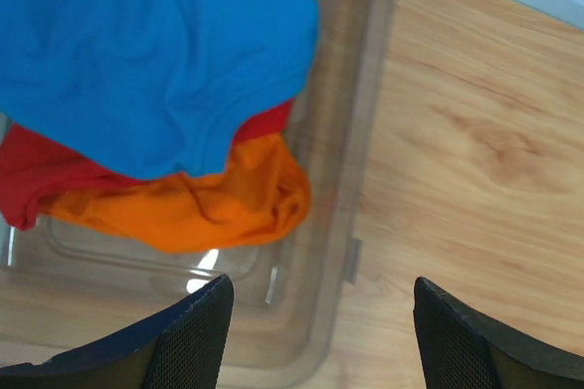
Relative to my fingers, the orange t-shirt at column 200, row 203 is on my left.
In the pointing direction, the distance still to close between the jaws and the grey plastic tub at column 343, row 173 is 14.2 centimeters.
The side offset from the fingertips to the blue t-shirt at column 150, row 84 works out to 11.5 centimeters to the left.
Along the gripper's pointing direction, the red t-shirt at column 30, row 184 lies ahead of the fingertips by 12.1 centimeters.
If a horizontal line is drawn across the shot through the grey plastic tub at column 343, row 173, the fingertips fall below it.
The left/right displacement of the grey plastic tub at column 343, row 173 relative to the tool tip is 1.4 centimeters to the right.
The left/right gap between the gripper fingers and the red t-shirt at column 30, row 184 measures 20.8 centimeters to the left.
